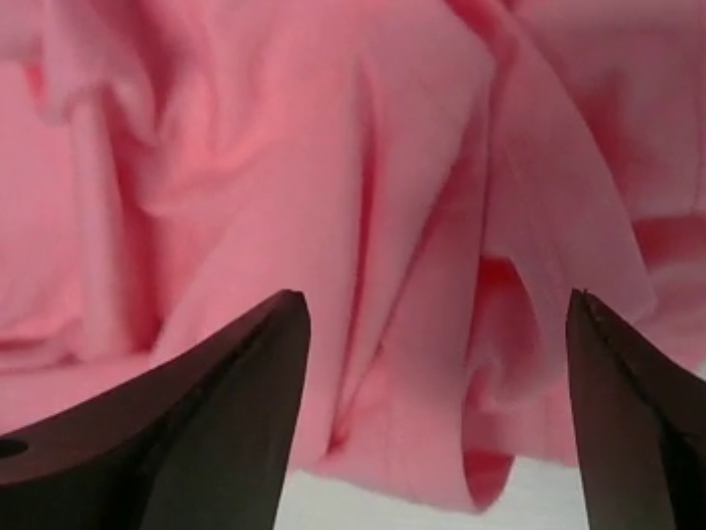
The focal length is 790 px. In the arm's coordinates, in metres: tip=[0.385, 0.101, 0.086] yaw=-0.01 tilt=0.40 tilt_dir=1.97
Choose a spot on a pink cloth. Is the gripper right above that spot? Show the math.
Pink cloth: at (436, 69)
Where the gripper would land: (486, 167)
Offset right in the image: about -0.013 m
Offset up in the image: about 0.024 m
Image right, in the arm's axes = (cos(yaw), sin(yaw)) = (cos(-0.01), sin(-0.01)) = (1.000, -0.010)
Image up, in the arm's axes = (-sin(yaw), cos(yaw)) = (0.010, 1.000)
Move = offset right * image right + offset up * image up = -0.013 * (1.000, -0.010) + 0.024 * (0.010, 1.000) = (-0.013, 0.024) m
Target = tip + move = (0.385, 0.101) + (-0.013, 0.024) = (0.372, 0.125) m
Length of the move = sqrt((-0.013)^2 + 0.024^2) = 0.027 m
Lined up (within 0.02 m)? 0.027 >= 0.02, so no
